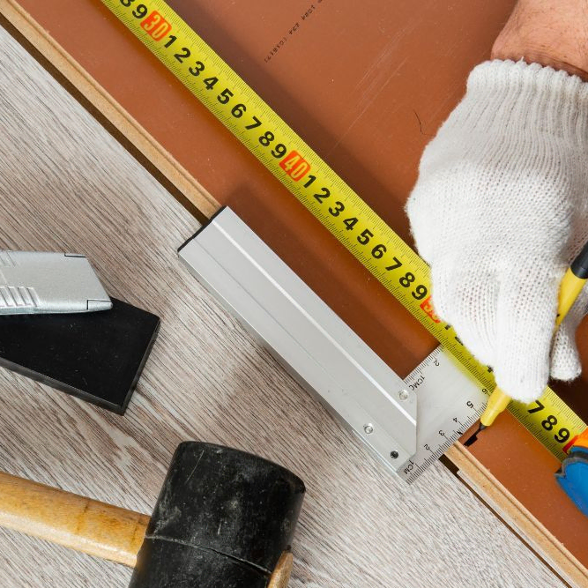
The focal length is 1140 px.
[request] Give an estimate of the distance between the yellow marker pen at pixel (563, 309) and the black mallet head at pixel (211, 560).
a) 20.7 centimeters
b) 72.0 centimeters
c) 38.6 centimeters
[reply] a)
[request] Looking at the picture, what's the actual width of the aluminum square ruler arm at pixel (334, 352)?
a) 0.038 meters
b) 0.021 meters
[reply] a)
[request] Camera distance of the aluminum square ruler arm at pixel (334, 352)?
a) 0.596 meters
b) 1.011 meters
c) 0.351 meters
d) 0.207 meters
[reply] a)
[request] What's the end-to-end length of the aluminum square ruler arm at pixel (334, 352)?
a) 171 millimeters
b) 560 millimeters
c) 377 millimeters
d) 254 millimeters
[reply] a)
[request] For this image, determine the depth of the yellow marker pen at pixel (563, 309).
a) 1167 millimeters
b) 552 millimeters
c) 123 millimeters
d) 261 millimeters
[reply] b)
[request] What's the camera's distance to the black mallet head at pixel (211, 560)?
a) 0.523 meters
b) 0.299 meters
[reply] a)
